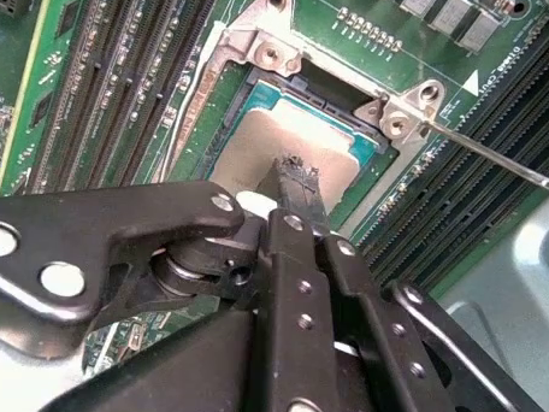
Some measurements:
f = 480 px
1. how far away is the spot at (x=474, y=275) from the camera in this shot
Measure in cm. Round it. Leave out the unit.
19
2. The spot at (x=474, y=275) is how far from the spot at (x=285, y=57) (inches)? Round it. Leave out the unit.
5
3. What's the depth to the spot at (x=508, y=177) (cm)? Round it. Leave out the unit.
17
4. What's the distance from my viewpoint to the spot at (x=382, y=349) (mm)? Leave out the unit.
88
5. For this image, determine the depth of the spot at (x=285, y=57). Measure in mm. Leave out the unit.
142
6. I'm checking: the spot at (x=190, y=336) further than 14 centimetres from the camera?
Nope
